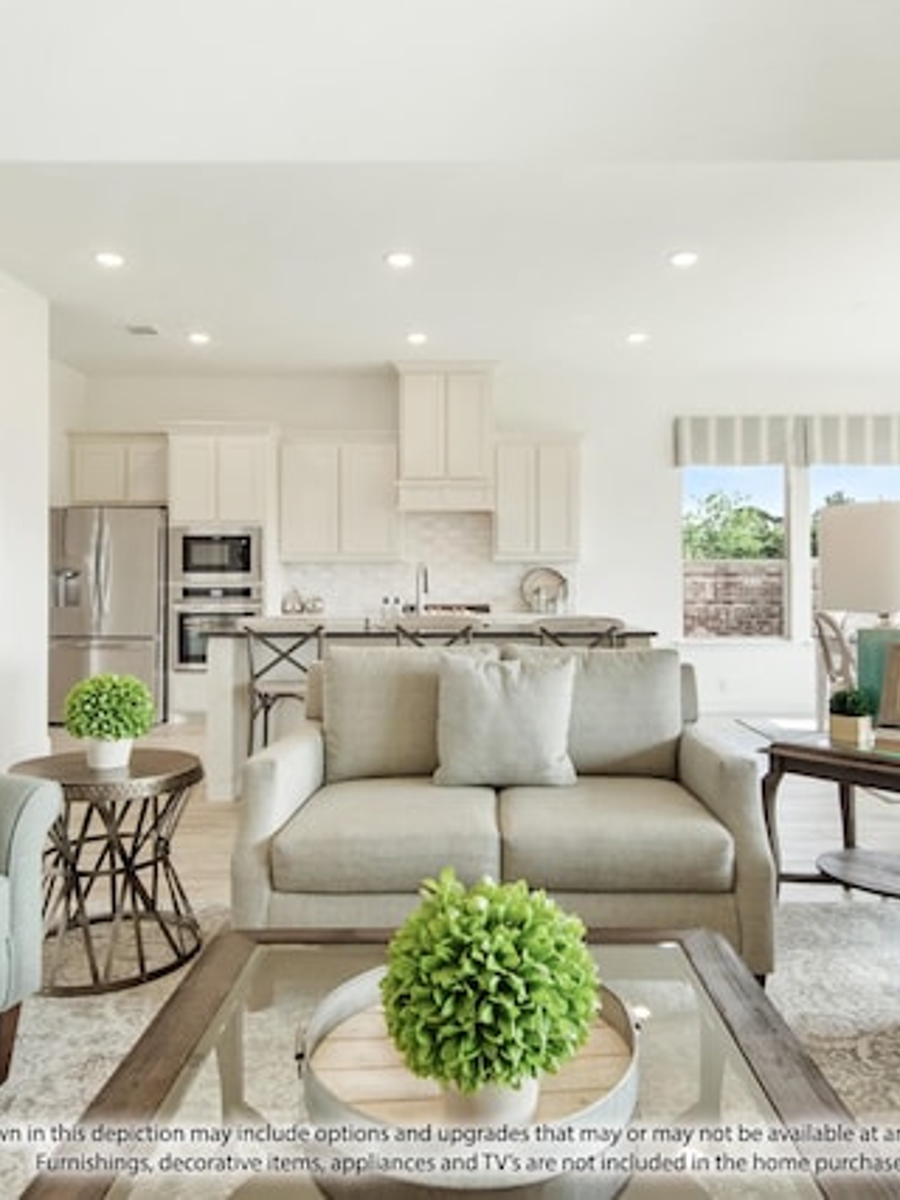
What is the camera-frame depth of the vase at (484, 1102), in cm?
114.9
